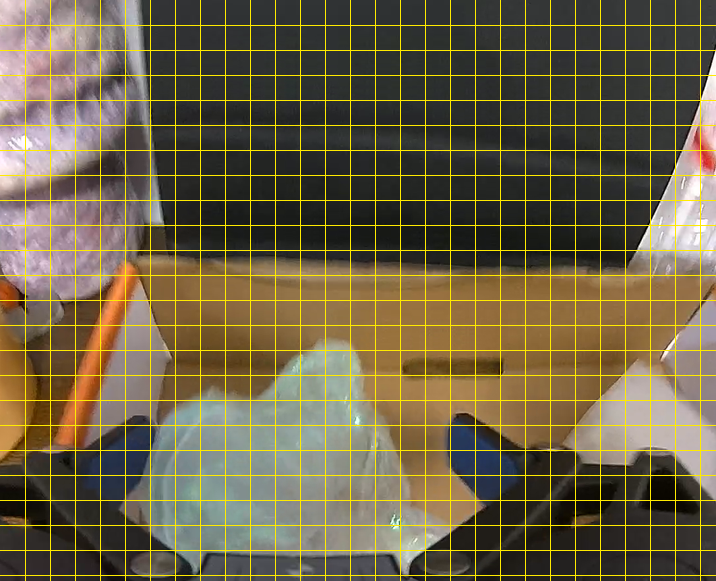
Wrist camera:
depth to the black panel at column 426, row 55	7.0 inches
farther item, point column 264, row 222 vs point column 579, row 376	Point column 579, row 376
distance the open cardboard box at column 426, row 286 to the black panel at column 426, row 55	4.1 inches
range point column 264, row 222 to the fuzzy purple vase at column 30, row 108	5.2 inches
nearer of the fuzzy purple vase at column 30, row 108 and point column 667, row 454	Point column 667, row 454
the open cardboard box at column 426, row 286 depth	9.0 inches
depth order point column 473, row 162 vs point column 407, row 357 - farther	Point column 407, row 357
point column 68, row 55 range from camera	7.4 inches
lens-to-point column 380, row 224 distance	9.0 inches
